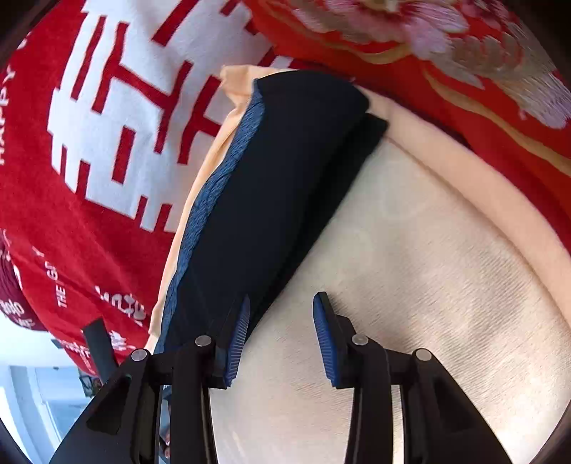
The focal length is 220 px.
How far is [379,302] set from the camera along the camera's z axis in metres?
0.108

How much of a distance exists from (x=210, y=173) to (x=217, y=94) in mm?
106

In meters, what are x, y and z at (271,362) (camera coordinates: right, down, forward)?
(-0.007, 0.096, 0.160)

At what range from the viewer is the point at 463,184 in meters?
0.075

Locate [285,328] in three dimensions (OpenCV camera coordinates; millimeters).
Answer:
(4, 63, 155)

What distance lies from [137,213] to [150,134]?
126 millimetres

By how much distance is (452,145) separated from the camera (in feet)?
0.248

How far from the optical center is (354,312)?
0.119 m

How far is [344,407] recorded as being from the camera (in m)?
0.108

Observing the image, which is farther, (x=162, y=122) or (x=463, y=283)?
(x=162, y=122)

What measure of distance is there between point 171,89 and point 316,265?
0.795 ft

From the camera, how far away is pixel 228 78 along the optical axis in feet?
0.651

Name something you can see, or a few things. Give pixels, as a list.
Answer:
- red floral fabric (464, 71)
- pants (278, 200)

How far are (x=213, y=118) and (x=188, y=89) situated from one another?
5.3cm

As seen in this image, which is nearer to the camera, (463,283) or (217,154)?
(463,283)

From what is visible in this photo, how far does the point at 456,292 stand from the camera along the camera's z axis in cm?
7.7

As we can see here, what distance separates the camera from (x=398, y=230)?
0.105 metres

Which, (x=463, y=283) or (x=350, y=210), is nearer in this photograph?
(x=463, y=283)
